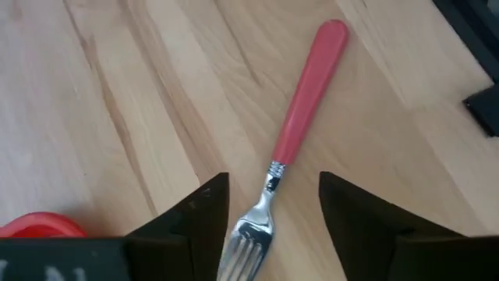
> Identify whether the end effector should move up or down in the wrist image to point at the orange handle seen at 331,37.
Up
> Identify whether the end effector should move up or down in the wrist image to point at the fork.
Down
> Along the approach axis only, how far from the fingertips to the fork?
4.1cm
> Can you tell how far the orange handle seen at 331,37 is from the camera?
16.3cm
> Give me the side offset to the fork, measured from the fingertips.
1.4cm to the left
